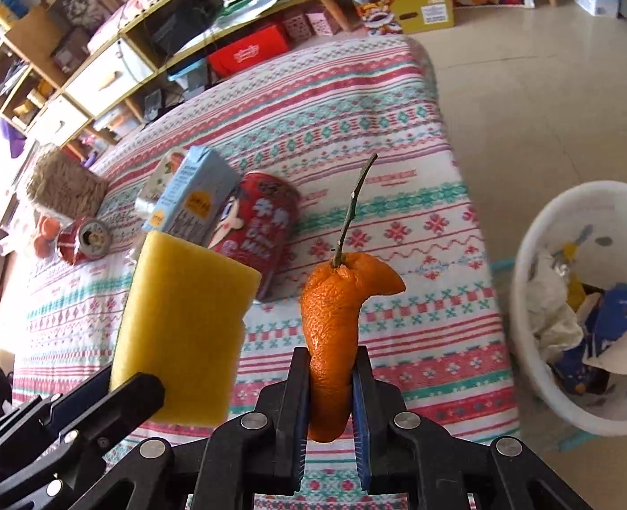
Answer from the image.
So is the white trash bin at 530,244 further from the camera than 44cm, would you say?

Nope

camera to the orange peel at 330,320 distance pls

10.5cm

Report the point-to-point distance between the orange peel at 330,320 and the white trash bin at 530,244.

18.0cm

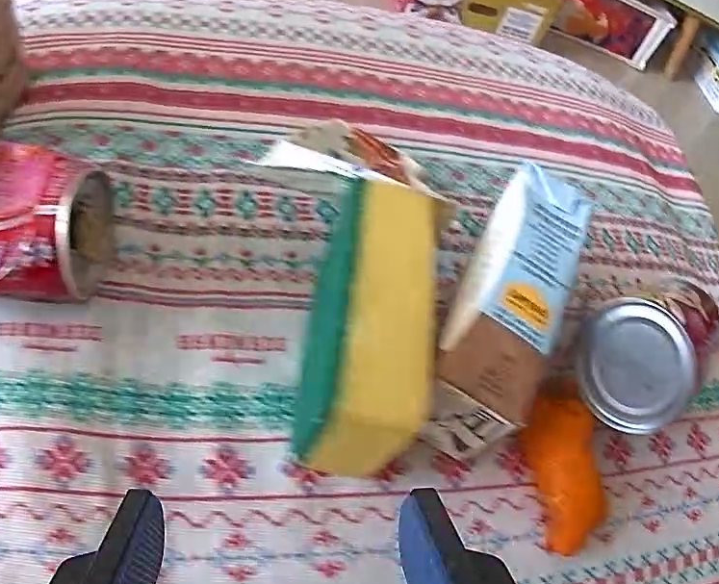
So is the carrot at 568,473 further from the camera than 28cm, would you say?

Nope

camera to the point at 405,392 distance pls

16.1cm

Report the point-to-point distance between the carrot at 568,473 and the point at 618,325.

5.9cm

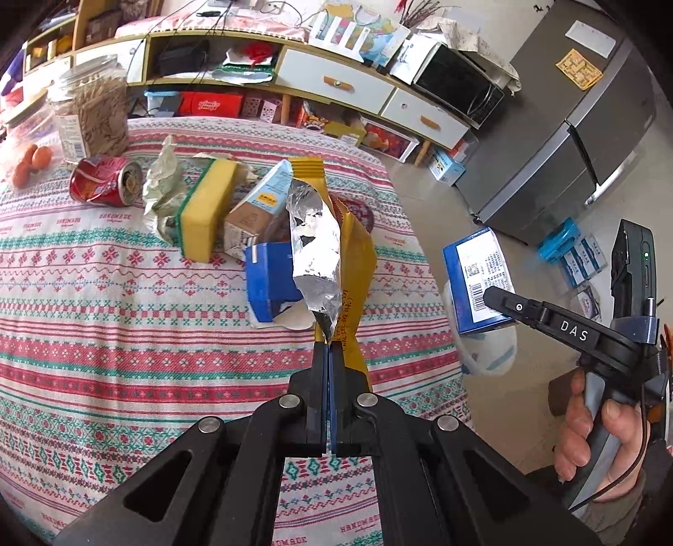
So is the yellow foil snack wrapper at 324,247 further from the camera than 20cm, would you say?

Nope

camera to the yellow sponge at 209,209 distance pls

18.4cm

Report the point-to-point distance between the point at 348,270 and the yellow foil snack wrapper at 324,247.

2.1cm

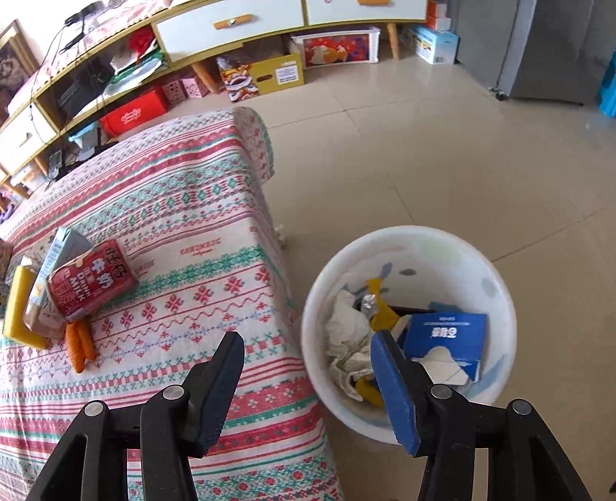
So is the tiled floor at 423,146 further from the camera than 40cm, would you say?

Yep

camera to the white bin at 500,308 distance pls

19.3cm

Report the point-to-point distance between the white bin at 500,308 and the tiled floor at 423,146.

71.2cm

